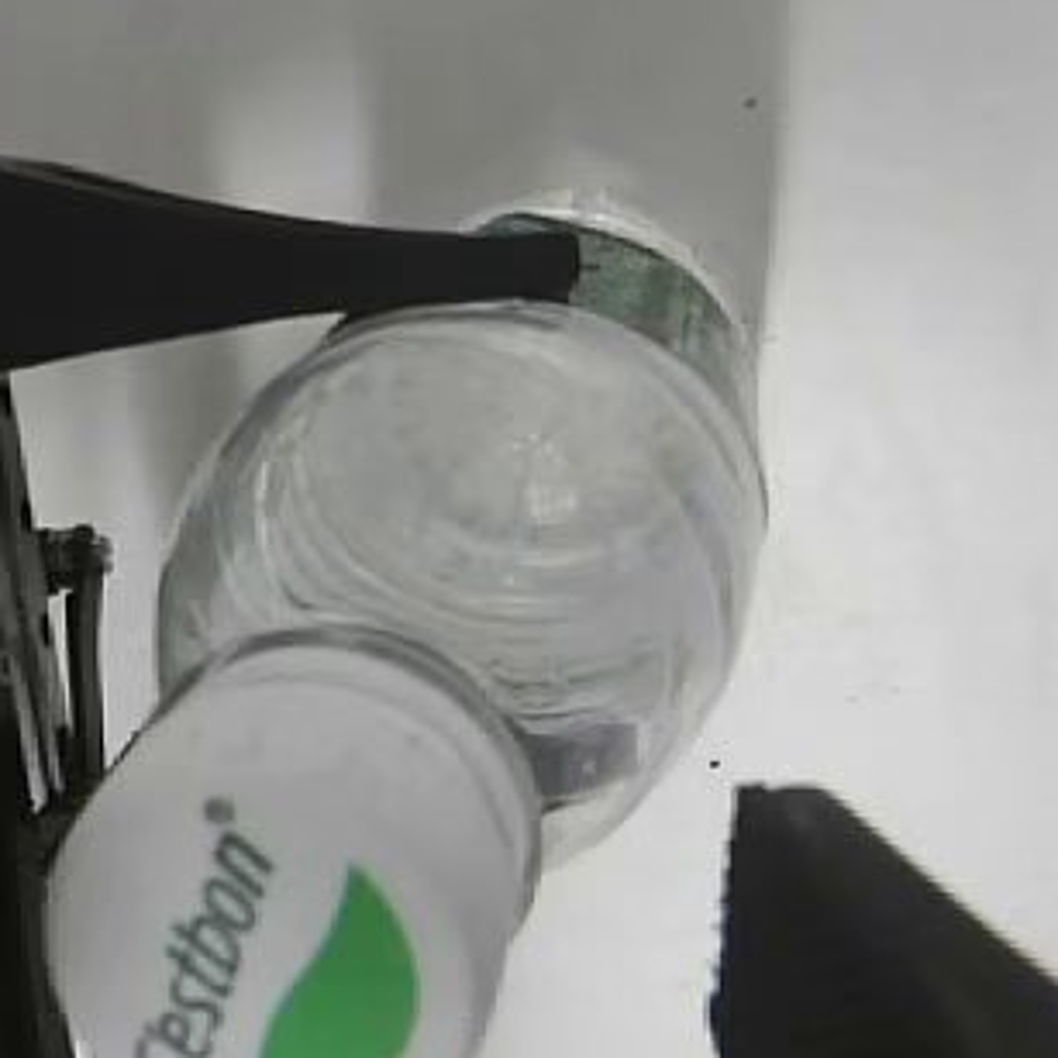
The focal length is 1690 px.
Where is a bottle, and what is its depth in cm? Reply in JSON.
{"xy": [453, 601], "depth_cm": 15.5}
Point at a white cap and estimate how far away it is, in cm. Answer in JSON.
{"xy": [291, 887], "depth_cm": 11.3}
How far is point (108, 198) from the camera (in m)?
0.187
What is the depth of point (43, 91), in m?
0.286
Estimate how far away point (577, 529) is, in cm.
15.9
